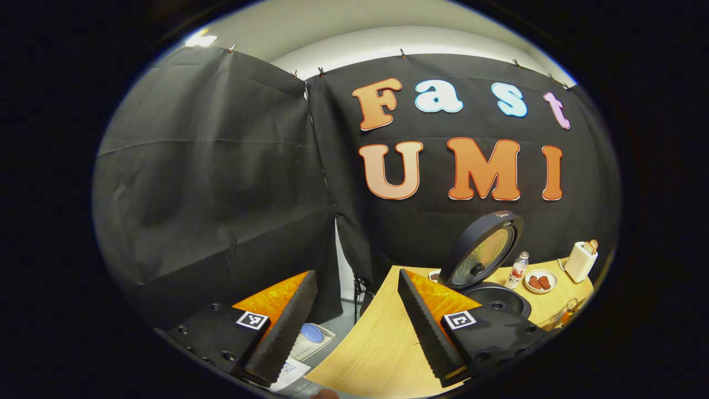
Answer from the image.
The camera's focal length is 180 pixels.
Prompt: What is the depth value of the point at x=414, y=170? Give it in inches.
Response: roughly 30.7 in

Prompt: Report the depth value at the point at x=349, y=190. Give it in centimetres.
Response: roughly 100.8 cm

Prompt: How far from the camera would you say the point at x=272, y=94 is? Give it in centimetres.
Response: roughly 66.2 cm

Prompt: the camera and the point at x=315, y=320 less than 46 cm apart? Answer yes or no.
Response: no

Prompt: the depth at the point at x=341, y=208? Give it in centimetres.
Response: roughly 103.5 cm

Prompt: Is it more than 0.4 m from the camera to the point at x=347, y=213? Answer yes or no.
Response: yes

